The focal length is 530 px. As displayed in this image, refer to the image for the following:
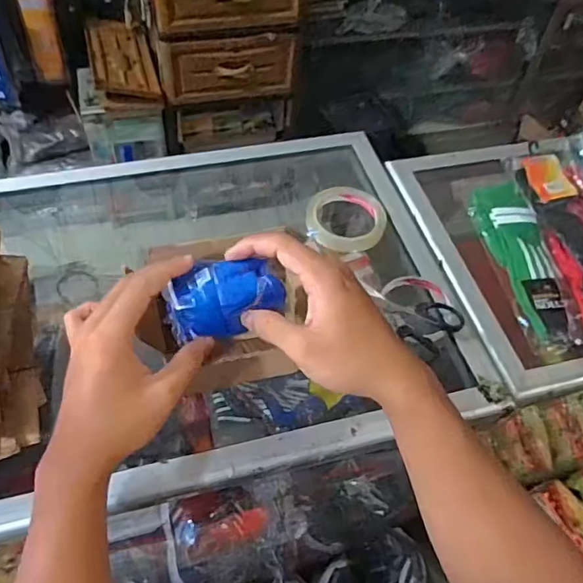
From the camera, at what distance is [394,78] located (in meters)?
2.026

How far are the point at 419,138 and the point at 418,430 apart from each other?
1.890m

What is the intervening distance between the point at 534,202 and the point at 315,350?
450mm

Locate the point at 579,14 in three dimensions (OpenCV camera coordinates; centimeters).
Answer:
(103.0, -97.7, 205.8)

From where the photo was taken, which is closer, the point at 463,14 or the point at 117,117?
the point at 117,117

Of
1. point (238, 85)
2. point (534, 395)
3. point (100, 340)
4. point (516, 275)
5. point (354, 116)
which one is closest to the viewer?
point (100, 340)

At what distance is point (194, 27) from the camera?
1494mm

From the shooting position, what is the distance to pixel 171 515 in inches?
44.78

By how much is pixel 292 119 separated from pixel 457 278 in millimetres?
1363

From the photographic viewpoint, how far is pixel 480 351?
1.921 ft

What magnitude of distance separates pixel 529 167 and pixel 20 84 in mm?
1740

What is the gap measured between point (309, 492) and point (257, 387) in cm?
69.7

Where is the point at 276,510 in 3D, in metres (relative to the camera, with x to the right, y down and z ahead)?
(-0.036, 0.511, 1.164)

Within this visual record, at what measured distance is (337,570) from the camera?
1114 millimetres

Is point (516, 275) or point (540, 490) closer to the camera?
point (516, 275)

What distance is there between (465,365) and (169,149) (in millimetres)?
1476

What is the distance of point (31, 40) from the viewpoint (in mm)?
1673

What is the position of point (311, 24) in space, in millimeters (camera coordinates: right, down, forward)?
(56, -816, 1738)

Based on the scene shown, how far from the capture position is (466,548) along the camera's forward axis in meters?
0.371

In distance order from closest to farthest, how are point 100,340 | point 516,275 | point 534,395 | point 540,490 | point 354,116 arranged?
1. point 100,340
2. point 534,395
3. point 516,275
4. point 540,490
5. point 354,116

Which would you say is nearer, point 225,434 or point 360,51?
point 225,434

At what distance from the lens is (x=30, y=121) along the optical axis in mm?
1859

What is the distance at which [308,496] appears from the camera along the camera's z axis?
3.843 feet
